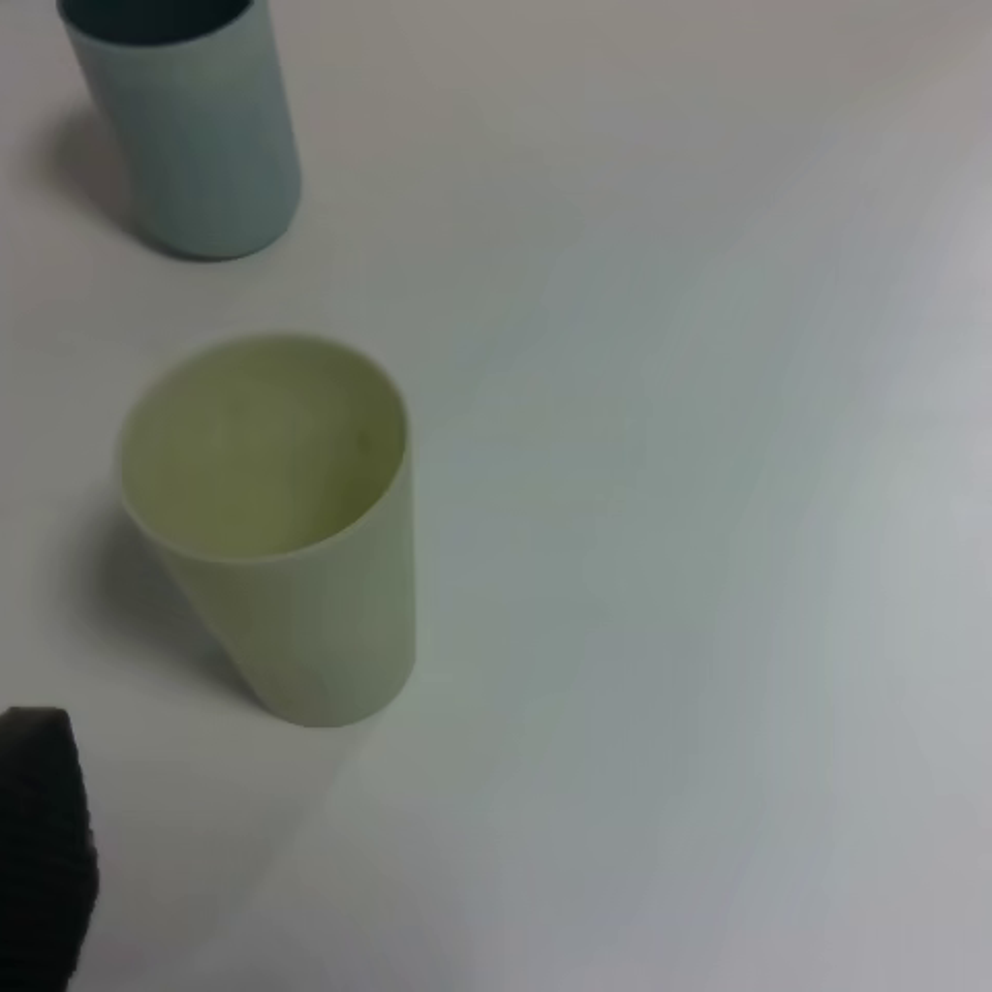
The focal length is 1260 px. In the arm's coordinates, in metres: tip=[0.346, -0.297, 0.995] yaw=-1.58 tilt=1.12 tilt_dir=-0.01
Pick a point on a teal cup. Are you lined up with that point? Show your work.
Teal cup: pixel (182, 73)
Spot straight below the gripper: below the picture
Gap right in the picture ≈ -0.129 m
Gap up in the picture ≈ 0.337 m
Picture right, in the arm's axes = (cos(yaw), sin(yaw)) = (cos(-1.58), sin(-1.58)) = (-0.009, -1.000)
Picture up, in the arm's axes = (-sin(yaw), cos(yaw)) = (1.000, -0.009)
Move = gap right × picture right + gap up × picture up = -0.129 × (-0.009, -1.000) + 0.337 × (1.000, -0.009) = (0.338, 0.126) m
Goal = tip + move = (0.346, -0.297) + (0.338, 0.126) = (0.684, -0.171) m
Distance to move = √(0.338² + 0.126²) = 0.361 m
Lined up (within 0.02 m)? 0.361 ≥ 0.02, so no
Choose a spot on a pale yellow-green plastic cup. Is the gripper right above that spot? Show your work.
Pale yellow-green plastic cup: pixel (265, 453)
Spot straight below the gripper: below the picture
Gap right in the picture ≈ -0.087 m
Gap up in the picture ≈ 0.196 m
Picture right, in the arm's axes = (cos(yaw), sin(yaw)) = (cos(-1.58), sin(-1.58)) = (-0.009, -1.000)
Picture up, in the arm's axes = (-sin(yaw), cos(yaw)) = (1.000, -0.009)
Move = gap right × picture right + gap up × picture up = -0.087 × (-0.009, -1.000) + 0.196 × (1.000, -0.009) = (0.197, 0.085) m
Goal = tip + move = (0.346, -0.297) + (0.197, 0.085) = (0.543, -0.212) m
Distance to move = √(0.197² + 0.085²) = 0.215 m
Lined up (within 0.02 m)? 0.215 ≥ 0.02, so no
